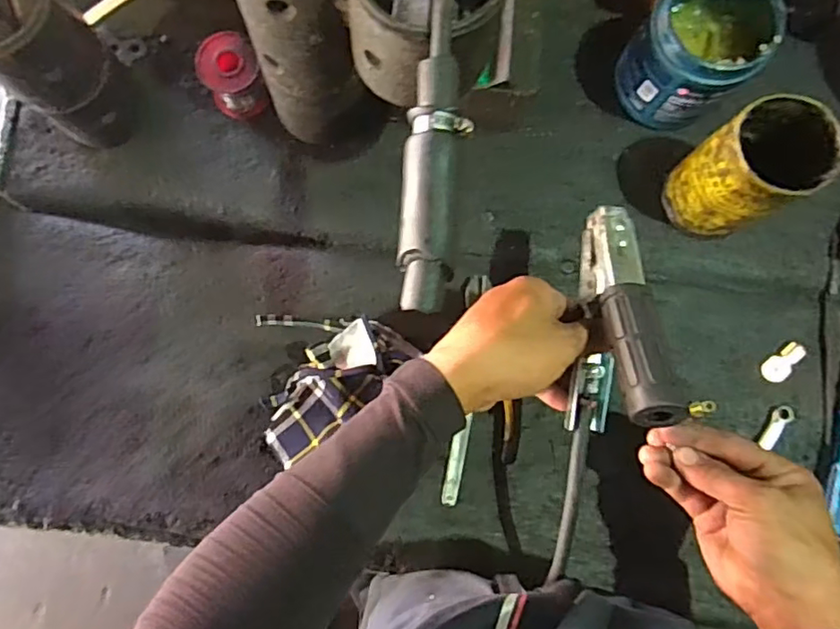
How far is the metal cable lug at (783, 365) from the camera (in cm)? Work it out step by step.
Edge pixels: (801, 344), (765, 381)
Actual size ≈ 4.4 cm
Size in the image = √((801 − 765)² + (381 − 344)²) = 52 px
Focal length ≈ 580 px
Distance = focal length × actual size / size in the image = 580 × 4.4 / 52 = 49.1 cm
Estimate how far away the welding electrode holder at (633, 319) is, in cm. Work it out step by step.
Edge pixels: (594, 209), (659, 427)
Actual size ≈ 14.5 cm
Size in the image = √((659 − 594)² + (427 − 209)²) = 227 px
Distance = focal length × actual size / size in the image = 580 × 14.5 / 227 = 37.0 cm
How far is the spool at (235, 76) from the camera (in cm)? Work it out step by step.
Edge pixels: (215, 33), (245, 121)
Actual size ≈ 8.3 cm
Size in the image = √((245 − 215)² + (121 − 33)²) = 93 px
Distance = focal length × actual size / size in the image = 580 × 8.3 / 93 = 51.8 cm
